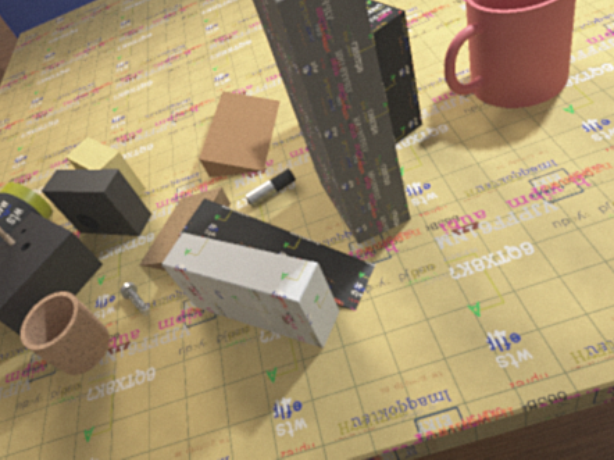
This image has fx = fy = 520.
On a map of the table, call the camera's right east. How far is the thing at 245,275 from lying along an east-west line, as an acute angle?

25 deg

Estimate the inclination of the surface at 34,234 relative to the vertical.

90 deg

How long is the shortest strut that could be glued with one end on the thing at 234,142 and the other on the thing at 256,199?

3 cm

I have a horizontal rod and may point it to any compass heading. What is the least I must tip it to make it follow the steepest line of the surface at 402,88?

90 deg

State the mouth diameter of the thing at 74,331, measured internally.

5 cm

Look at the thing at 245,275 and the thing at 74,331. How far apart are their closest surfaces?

8 cm

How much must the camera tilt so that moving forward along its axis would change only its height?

42 deg

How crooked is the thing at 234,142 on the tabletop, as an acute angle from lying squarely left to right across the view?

83 deg

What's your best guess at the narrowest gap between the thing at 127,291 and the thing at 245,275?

4 cm

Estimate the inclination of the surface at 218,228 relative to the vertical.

72 deg

